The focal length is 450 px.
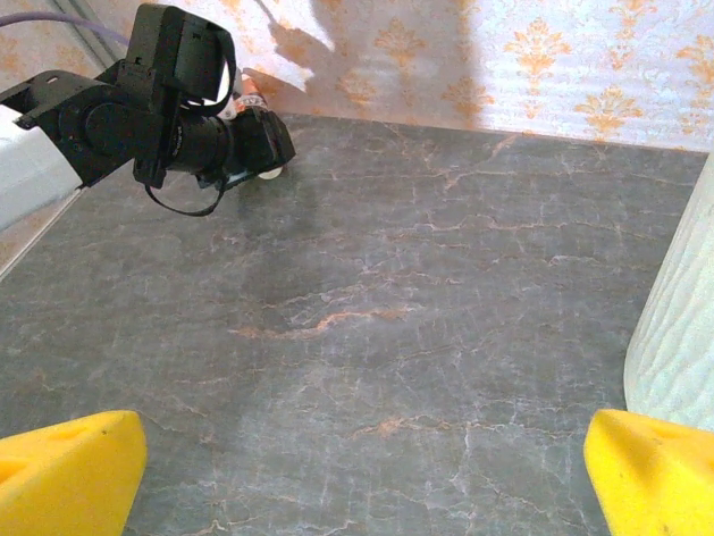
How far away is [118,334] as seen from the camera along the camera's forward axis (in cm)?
47.1

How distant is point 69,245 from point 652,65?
67.7 centimetres

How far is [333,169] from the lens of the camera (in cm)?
53.1

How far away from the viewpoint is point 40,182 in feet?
0.955

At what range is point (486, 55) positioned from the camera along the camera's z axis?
0.438m

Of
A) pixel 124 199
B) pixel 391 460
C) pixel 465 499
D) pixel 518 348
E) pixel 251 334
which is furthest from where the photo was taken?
pixel 124 199

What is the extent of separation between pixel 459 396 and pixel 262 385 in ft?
0.562

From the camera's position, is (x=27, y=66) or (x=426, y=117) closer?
(x=426, y=117)

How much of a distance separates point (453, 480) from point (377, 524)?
0.062m

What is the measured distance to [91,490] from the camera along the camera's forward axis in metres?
0.077

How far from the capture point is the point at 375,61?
50.3 centimetres

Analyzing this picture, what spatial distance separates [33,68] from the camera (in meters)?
0.629

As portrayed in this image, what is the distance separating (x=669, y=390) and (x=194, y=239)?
0.472m

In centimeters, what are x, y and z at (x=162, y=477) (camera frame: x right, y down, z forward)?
(-16.2, 17.5, 37.2)

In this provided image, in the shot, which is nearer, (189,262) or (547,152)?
(547,152)

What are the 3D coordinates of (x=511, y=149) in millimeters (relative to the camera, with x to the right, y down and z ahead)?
(169, -129, 479)

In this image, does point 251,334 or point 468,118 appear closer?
point 251,334

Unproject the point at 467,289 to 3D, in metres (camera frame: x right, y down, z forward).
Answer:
(0.099, 0.019, 0.399)

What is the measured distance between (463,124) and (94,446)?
1.677ft

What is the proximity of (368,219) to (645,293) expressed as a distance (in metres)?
0.262

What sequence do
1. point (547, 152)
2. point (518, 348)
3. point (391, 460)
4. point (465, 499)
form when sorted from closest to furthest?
point (465, 499) < point (391, 460) < point (518, 348) < point (547, 152)

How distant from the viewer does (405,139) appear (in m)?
0.529

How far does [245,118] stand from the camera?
44.9 centimetres
